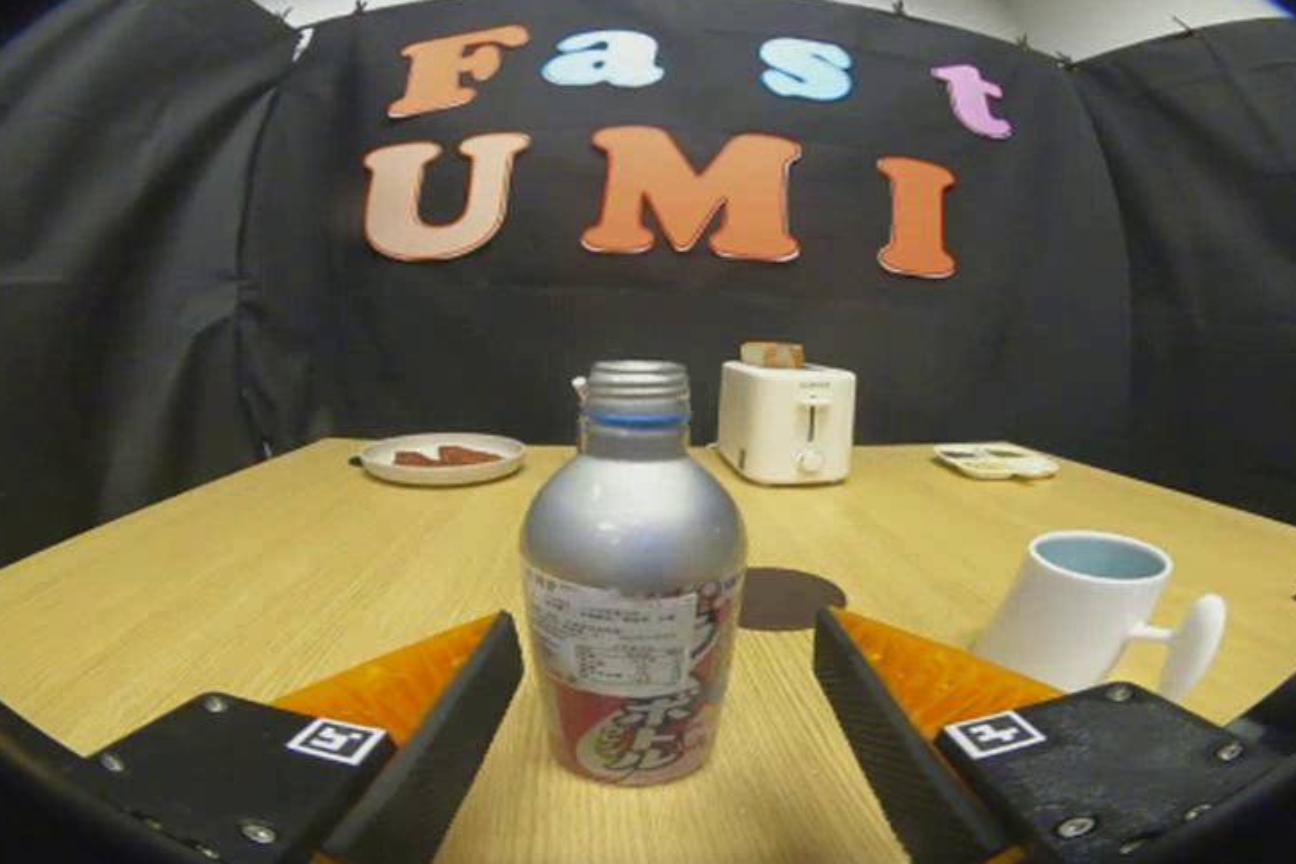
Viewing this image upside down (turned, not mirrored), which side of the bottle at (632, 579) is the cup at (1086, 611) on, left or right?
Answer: left
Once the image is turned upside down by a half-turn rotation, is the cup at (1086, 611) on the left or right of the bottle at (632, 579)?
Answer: left
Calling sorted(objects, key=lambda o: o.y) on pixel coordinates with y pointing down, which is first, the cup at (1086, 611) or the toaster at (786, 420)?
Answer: the toaster
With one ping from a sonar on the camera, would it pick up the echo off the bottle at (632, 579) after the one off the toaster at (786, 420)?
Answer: no
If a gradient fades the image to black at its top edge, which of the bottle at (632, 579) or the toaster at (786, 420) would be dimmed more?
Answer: the toaster
